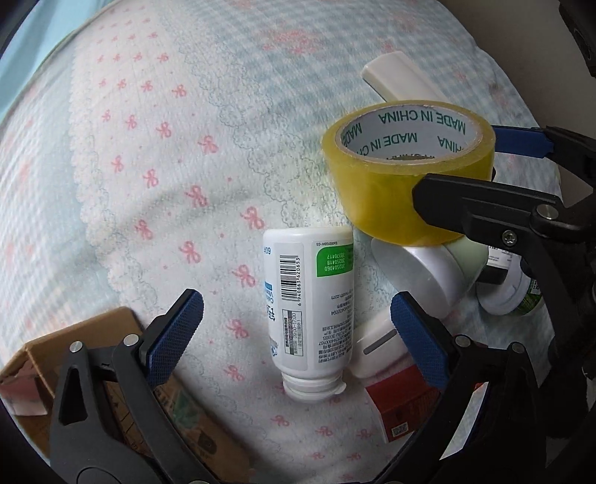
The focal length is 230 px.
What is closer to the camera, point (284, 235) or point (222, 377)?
point (284, 235)

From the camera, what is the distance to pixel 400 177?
0.080m

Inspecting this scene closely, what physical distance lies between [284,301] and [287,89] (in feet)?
0.482

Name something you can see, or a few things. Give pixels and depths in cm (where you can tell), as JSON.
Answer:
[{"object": "red box", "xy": [402, 406], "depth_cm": 11.2}, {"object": "white bottle", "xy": [313, 309], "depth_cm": 10.8}, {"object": "yellow tape roll", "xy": [406, 175], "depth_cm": 7.8}, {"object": "cardboard box", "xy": [112, 391]}, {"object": "white plug", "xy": [376, 350], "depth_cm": 13.3}]

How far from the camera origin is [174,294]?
136mm

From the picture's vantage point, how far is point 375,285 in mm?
150

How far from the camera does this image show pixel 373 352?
0.133 m

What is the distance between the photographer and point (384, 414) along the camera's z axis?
0.365ft

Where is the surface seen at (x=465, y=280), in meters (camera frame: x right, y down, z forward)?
(0.085, 0.027, 0.092)

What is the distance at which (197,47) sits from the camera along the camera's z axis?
0.485 ft

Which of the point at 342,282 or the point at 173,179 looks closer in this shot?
the point at 342,282

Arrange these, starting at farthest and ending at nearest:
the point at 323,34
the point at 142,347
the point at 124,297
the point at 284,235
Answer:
the point at 323,34
the point at 124,297
the point at 284,235
the point at 142,347

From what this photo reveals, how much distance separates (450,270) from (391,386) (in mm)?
111

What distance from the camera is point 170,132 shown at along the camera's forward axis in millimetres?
140

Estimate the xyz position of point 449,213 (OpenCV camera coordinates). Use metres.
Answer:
(0.055, -0.005, 0.071)

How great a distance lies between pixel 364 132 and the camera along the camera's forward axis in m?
0.126

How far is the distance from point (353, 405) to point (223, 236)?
0.168m

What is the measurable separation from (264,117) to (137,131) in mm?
104
